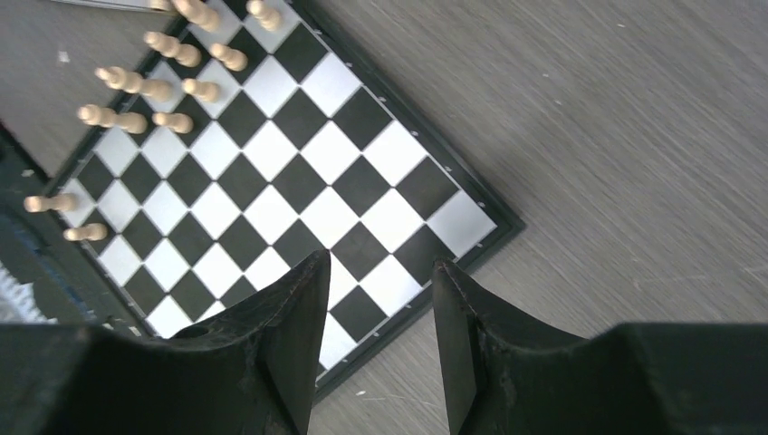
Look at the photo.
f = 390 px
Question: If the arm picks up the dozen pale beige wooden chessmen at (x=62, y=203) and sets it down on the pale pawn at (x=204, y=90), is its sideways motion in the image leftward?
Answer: no

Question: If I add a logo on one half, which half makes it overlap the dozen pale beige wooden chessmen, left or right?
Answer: left

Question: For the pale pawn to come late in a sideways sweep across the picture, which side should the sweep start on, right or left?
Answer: right

